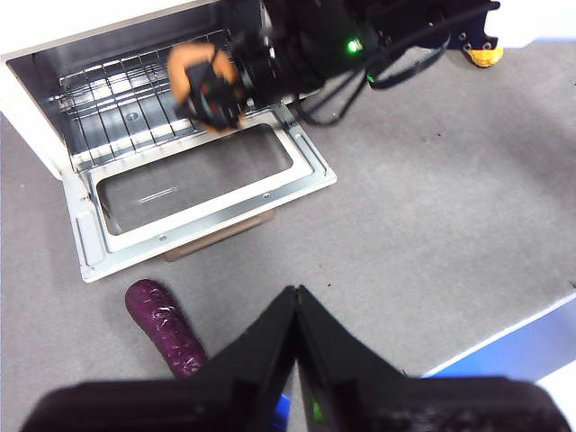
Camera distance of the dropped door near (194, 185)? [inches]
The camera is 20.9 in from the dropped door near (194, 185).
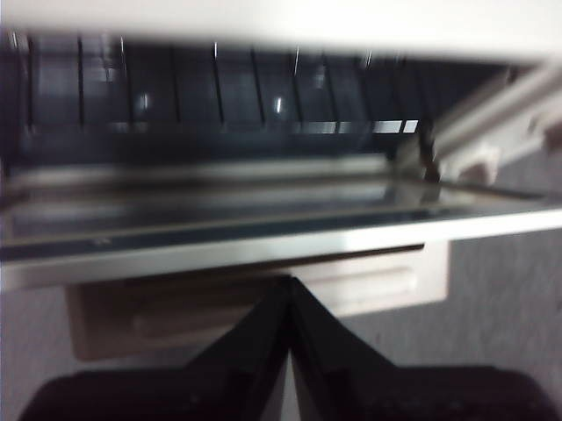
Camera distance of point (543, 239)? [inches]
The camera is 14.3 in from point (543, 239).
